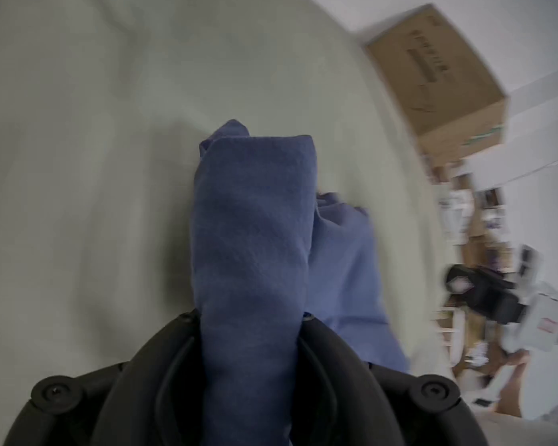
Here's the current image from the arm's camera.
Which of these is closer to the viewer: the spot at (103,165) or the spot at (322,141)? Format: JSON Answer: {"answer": "spot at (103,165)"}
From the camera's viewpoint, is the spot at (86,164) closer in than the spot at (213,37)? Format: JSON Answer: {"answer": true}
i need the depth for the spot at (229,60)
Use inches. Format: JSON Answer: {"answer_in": 7.5}
